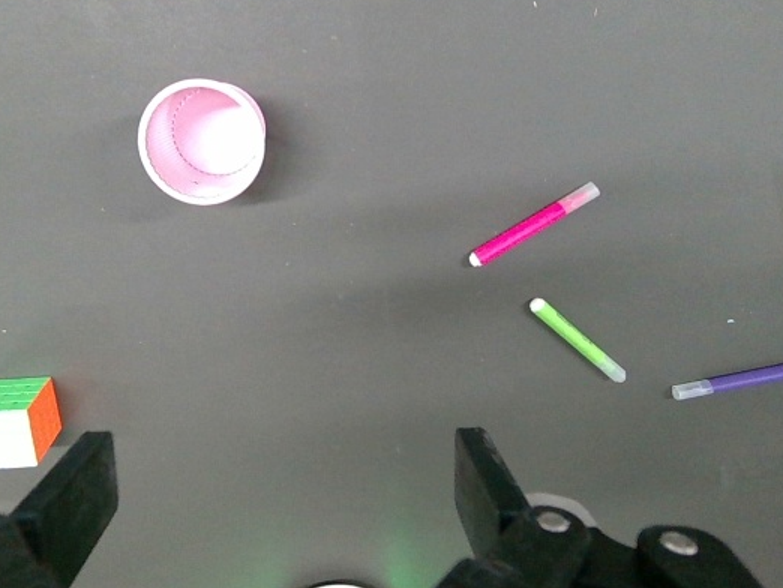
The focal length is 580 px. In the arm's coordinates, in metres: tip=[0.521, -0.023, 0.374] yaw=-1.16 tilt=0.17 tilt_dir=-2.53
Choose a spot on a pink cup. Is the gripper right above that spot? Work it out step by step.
Pink cup: at (201, 128)
Where the gripper would land: (297, 209)
Gap right in the picture ≈ -0.081 m
Gap up in the picture ≈ 0.075 m
Picture right, in the arm's axes = (cos(yaw), sin(yaw)) = (cos(-1.16), sin(-1.16)) = (0.399, -0.917)
Picture up, in the arm's axes = (-sin(yaw), cos(yaw)) = (0.917, 0.399)
Move = gap right × picture right + gap up × picture up = -0.081 × (0.399, -0.917) + 0.075 × (0.917, 0.399) = (0.036, 0.104) m
Goal = tip + move = (0.521, -0.023) + (0.036, 0.104) = (0.557, 0.081) m
Length of the move = √(0.036² + 0.104²) = 0.110 m
Lined up (within 0.02 m)? 0.110 ≥ 0.02, so no
